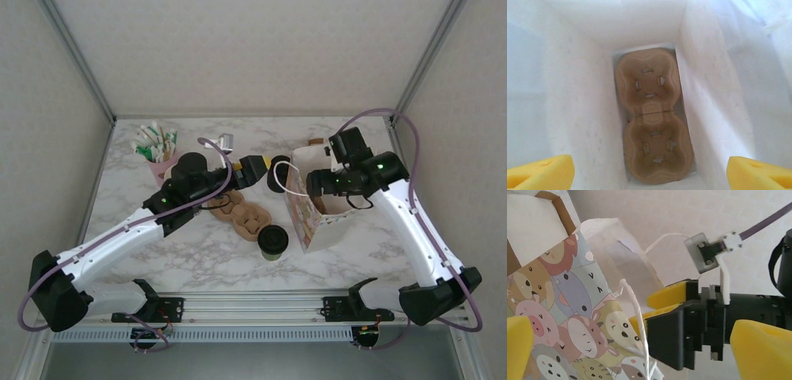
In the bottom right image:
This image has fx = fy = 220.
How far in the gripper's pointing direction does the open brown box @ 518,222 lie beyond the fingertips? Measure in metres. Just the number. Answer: 0.367
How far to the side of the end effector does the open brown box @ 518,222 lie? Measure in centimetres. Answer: left by 24.2
